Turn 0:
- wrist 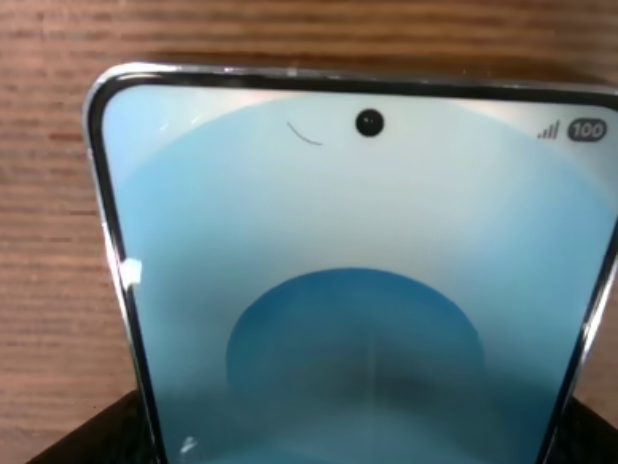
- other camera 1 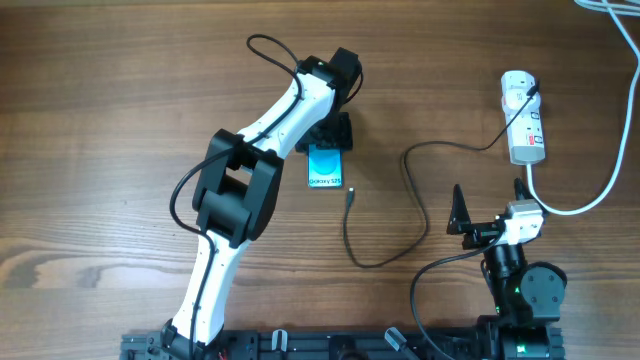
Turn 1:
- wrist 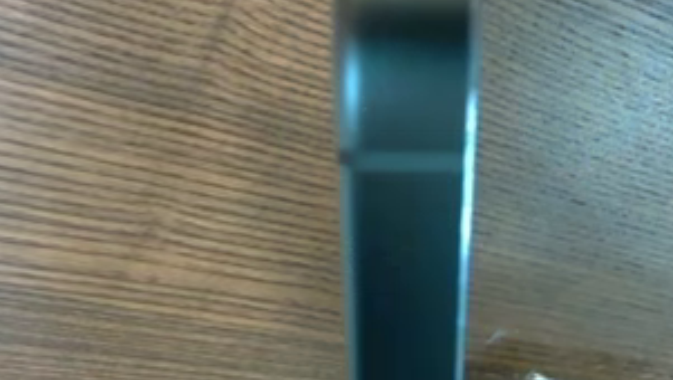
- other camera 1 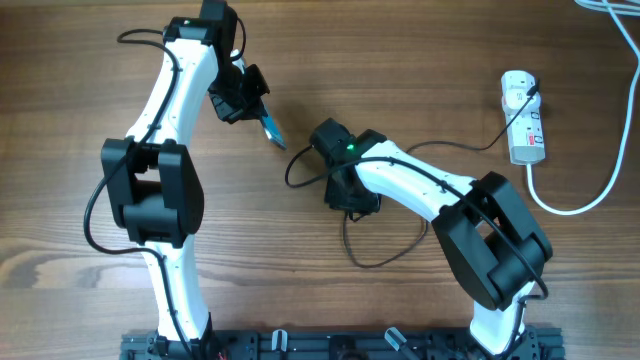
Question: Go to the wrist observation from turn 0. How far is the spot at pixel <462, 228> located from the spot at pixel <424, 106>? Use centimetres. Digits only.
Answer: 1.7

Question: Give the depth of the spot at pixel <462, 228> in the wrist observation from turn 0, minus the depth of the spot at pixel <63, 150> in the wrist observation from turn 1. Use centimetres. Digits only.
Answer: -8.9

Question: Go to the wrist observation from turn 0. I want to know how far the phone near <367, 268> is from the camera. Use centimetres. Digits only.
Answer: 7.1

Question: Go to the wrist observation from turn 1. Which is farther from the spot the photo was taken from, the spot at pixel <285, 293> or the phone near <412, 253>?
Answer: spot at pixel <285, 293>

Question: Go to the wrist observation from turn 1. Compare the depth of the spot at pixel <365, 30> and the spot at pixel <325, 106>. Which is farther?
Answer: spot at pixel <325, 106>

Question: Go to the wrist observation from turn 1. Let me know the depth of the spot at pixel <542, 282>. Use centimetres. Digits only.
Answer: 20.4

